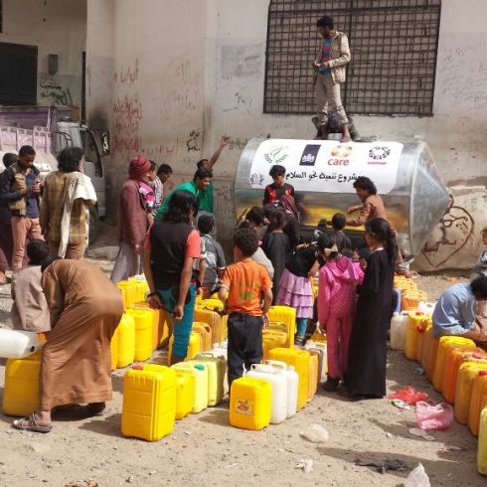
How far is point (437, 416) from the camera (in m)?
5.426
